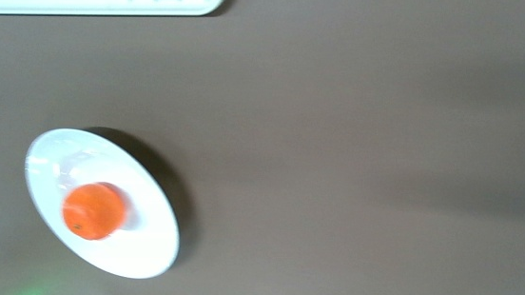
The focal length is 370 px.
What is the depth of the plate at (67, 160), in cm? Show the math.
Physical size: about 22.4 cm
Opposite edges: (37, 138), (167, 269)
Size in pixels = sqrt((167 - 37)^2 + (269 - 138)^2) = 185 px
Distance from the camera = focal length * physical size / size in pixels = 370 * 22.4 / 185 = 44.8 cm
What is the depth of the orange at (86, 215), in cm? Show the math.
Physical size: about 7.2 cm
Opposite edges: (68, 227), (118, 194)
Size in pixels = sqrt((118 - 68)^2 + (227 - 194)^2) = 60 px
Distance from the camera = focal length * physical size / size in pixels = 370 * 7.2 / 60 = 44.4 cm
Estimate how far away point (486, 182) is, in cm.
35.0
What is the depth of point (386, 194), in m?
0.385
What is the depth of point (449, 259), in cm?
40.1
